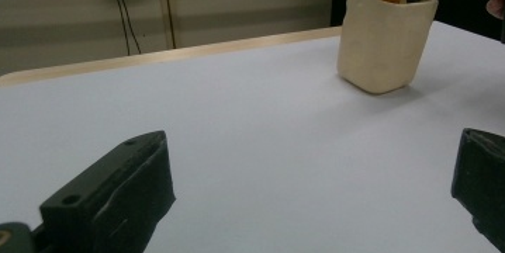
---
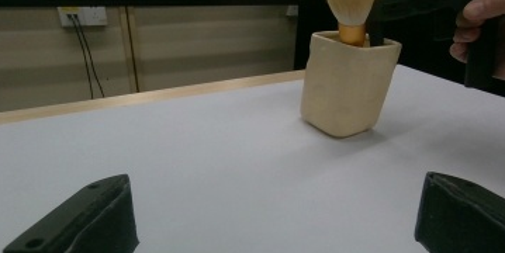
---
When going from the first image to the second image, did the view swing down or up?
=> Up.
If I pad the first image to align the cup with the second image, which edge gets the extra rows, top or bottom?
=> Top.
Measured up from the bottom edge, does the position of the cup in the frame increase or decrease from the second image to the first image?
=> Increase.
